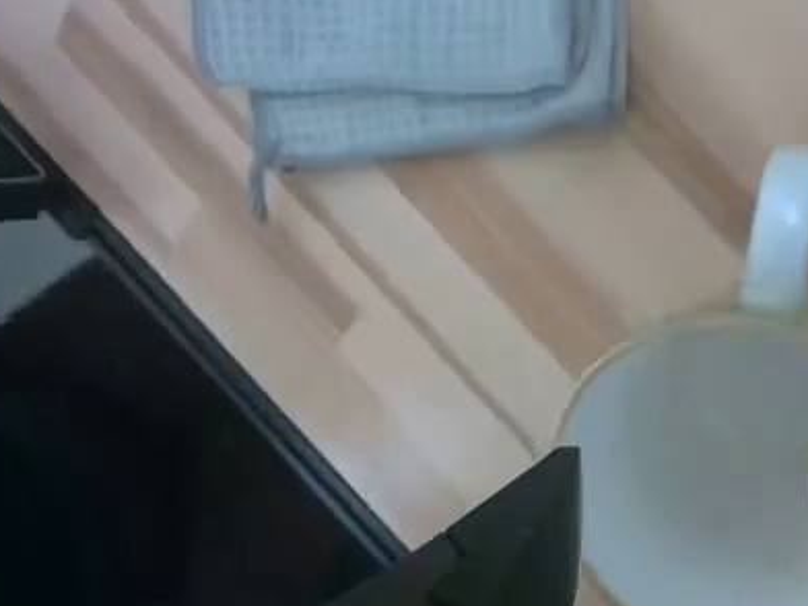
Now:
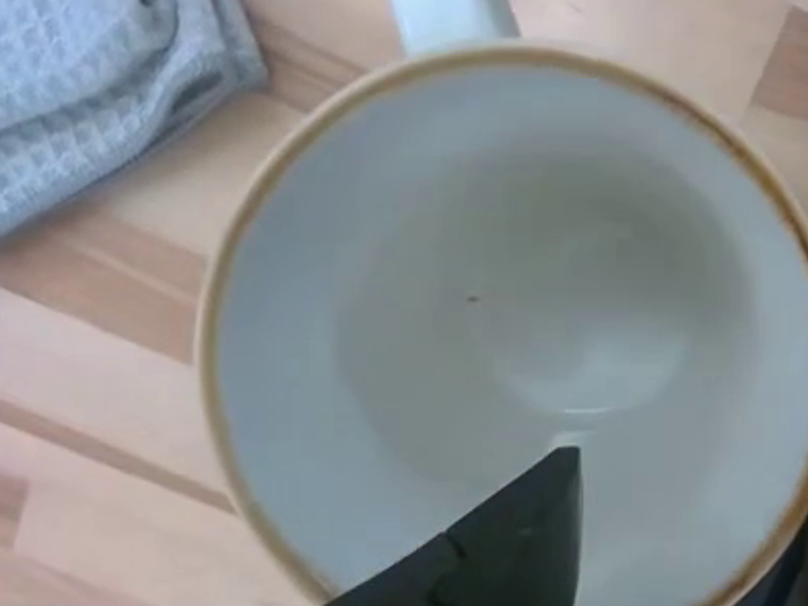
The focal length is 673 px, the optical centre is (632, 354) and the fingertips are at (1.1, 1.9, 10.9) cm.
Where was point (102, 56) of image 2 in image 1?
[525, 78]
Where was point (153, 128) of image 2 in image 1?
[534, 130]
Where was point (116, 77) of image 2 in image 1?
[525, 89]
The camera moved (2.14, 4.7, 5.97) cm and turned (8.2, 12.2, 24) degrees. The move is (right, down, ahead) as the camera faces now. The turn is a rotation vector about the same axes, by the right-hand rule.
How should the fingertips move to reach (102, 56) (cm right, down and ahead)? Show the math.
Match in image 1: (525, 78)
Lens distortion: small
Corrected for the turn = (525, 78) rotated by (-8.2, -12.2, -24) degrees = (293, 265)
Disparity in y = 265 - 56 = 209 px
Pixels from centre = 265 - 354 = -89 px
Depth = (focal length · move down - pixels from centre · move ahead) / disparity = (673 · 4.7 - (-89) · 5.97) / 209 = (3163.1 - (-531.33)) / 209 = 3694.43 / 209 = 17.7 cm
Right of the camera ≈ -14.2 cm
Down from the camera ≈ -7.9 cm
From the fingertips = (right, down, depth) - fingertips = (-14.2, -7.9, 17.7) - (1.1, 1.9, 10.9) = (-15.3, -9.8, 6.8) cm
Between the fingers? no
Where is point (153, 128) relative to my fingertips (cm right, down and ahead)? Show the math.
Match in image 1: (534, 130)
Lens distortion: small
Corrected for the turn = (534, 130) rotated by (-8.2, -12.2, -24) degrees = (322, 310)
Disparity in y = 310 - 128 = 182 px
Pixels from centre = 310 - 354 = -44 px
Depth = (focal length · move down - pixels from centre · move ahead) / disparity = (673 · 4.7 - (-44) · 5.97) / 182 = (3163.1 - (-262.68)) / 182 = 3425.78 / 182 = 18.8 cm
Right of the camera ≈ -13.6 cm
Down from the camera ≈ -6.4 cm
From the fingertips = (right, down, depth) - fingertips = (-13.6, -6.4, 18.8) - (1.1, 1.9, 10.9) = (-14.7, -8.3, 7.9) cm
Between the fingers? no
